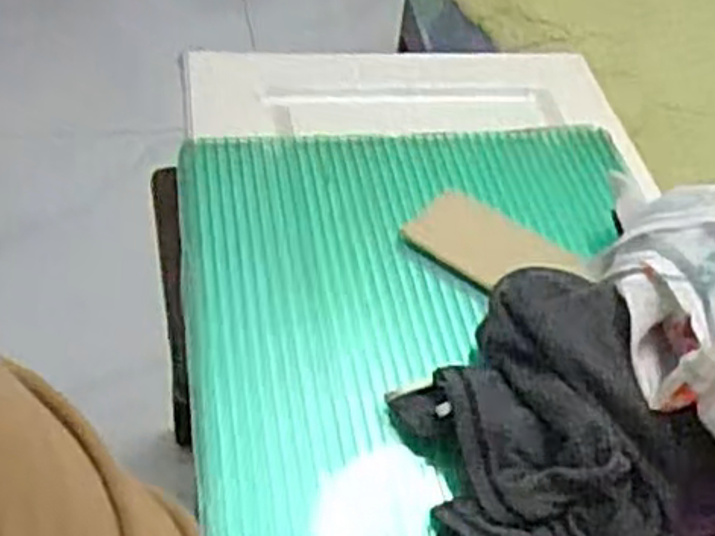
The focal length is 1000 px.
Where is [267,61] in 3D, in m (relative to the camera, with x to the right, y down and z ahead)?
(-0.086, -0.197, 0.955)

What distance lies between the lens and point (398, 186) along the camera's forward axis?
82.5 cm

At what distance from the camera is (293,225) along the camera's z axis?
79.6cm

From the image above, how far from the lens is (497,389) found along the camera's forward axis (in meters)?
0.671

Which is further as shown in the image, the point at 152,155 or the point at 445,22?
the point at 152,155

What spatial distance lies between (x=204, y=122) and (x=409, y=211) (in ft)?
0.768

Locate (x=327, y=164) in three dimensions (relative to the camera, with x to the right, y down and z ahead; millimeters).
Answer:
(-25, -86, 828)

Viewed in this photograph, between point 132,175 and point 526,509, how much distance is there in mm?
1372

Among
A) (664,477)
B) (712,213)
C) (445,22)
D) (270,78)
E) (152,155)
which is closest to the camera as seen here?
(664,477)

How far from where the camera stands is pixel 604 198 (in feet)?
2.729

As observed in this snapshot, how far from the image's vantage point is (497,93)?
3.147 feet

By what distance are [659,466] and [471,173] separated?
0.317 meters

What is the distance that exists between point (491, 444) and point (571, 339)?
97 mm

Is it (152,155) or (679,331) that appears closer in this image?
(679,331)

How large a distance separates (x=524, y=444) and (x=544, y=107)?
0.415 m

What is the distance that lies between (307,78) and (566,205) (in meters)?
0.277

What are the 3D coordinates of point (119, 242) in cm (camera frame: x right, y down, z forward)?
(-46.7, -5.1, 196.1)

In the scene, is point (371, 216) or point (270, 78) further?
point (270, 78)

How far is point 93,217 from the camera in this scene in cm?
194.6

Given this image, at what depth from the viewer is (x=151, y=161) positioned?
1.788 meters

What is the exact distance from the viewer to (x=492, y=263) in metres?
0.767

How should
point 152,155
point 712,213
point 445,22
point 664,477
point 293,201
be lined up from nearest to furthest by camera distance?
point 664,477 < point 712,213 < point 293,201 < point 445,22 < point 152,155

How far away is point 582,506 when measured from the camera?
2.020 ft
